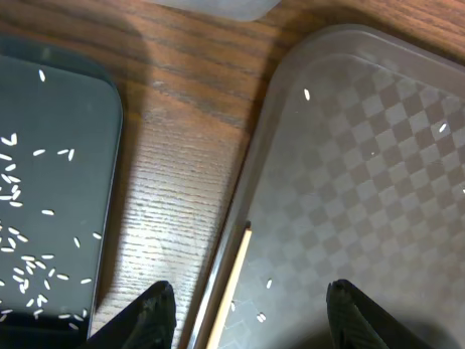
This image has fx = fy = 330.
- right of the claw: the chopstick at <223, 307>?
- No.
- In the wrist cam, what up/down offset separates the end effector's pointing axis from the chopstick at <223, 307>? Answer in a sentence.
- Offset is 10.7 cm down.
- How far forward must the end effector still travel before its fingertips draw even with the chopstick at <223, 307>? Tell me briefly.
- 9.5 cm from the fingertips.
